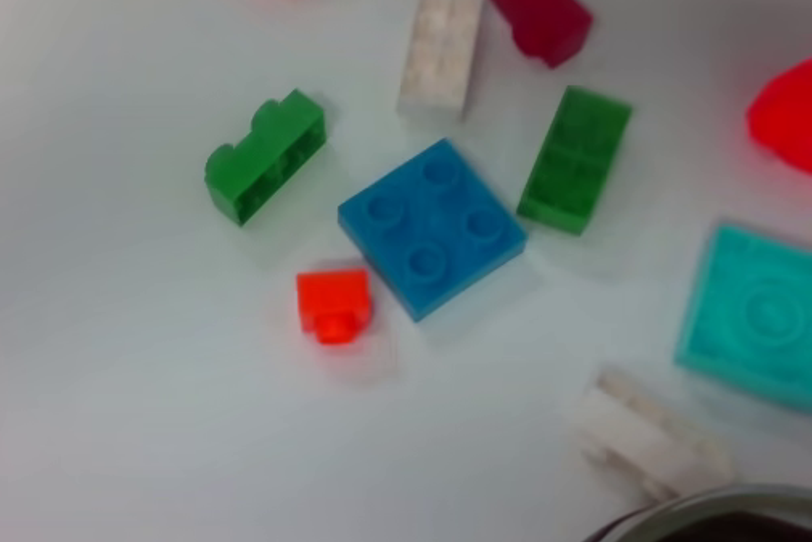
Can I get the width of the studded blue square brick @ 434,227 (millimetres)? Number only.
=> 31
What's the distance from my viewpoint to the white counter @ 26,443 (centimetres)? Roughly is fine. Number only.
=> 21
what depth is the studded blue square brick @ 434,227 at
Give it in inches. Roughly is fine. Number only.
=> 8
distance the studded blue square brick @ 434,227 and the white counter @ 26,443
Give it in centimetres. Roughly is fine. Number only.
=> 10
